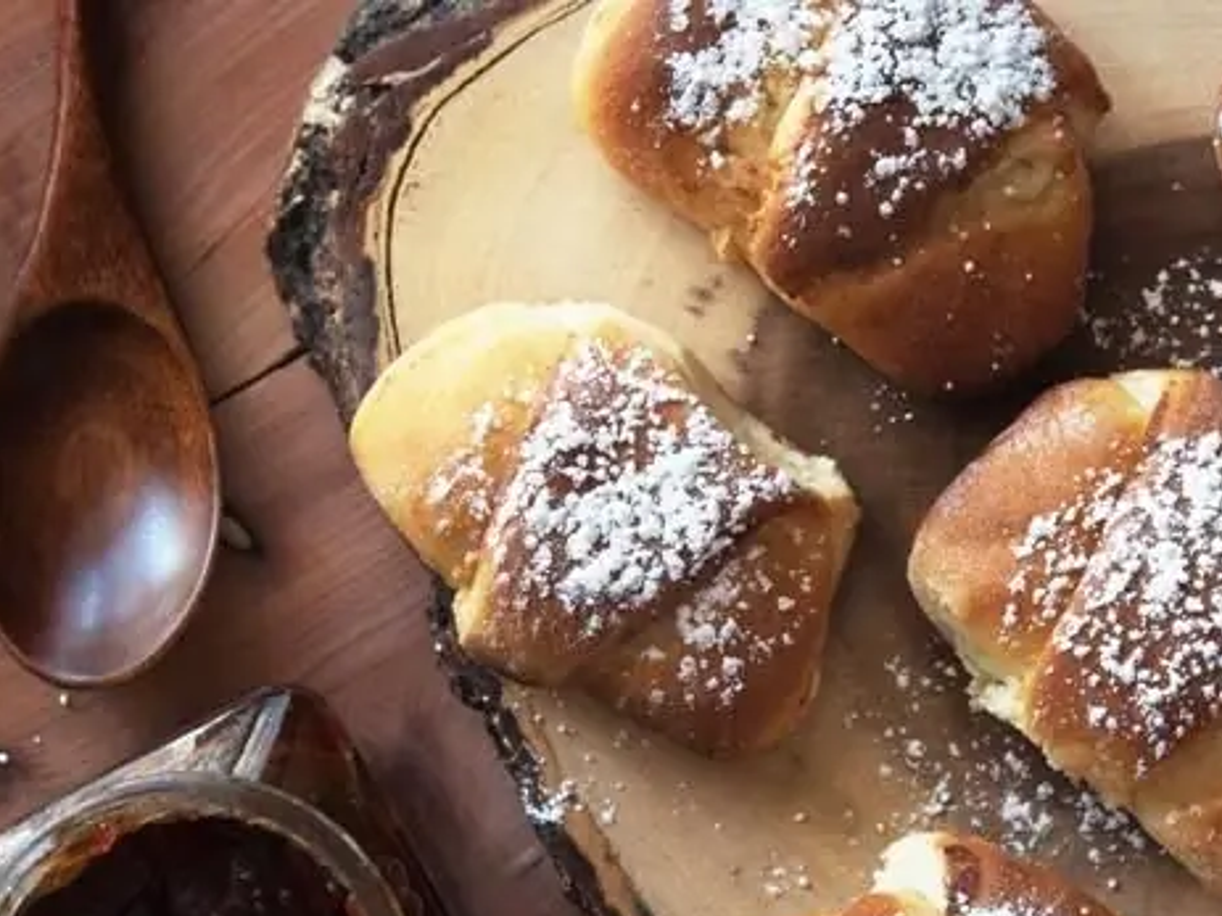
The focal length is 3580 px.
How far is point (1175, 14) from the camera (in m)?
0.520
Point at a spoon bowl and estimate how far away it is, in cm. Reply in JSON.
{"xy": [91, 494], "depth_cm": 54.1}
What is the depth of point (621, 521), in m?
0.496
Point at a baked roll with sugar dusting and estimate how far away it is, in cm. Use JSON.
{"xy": [1189, 621], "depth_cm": 49.4}
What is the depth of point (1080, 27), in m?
0.521
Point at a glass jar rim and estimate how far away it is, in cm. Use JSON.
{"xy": [48, 877], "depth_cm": 49.5}
